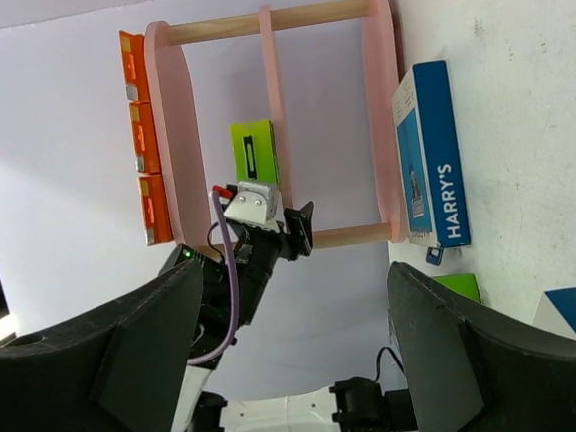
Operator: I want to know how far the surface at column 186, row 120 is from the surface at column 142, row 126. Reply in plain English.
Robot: distance from the surface at column 186, row 120 to the surface at column 142, row 126 is roughly 4.9 in
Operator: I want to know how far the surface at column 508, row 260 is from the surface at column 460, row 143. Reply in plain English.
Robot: distance from the surface at column 508, row 260 to the surface at column 460, row 143 is roughly 5.0 in
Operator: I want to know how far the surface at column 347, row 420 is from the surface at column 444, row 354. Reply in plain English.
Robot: distance from the surface at column 347, row 420 to the surface at column 444, row 354 is roughly 23.1 in
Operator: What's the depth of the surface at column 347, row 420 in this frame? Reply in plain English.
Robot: The z-distance from the camera to the surface at column 347, row 420 is 23.6 in.
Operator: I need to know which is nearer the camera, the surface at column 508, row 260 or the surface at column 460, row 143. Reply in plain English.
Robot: Of the two, the surface at column 508, row 260 and the surface at column 460, row 143, the one nearest the camera is the surface at column 508, row 260.
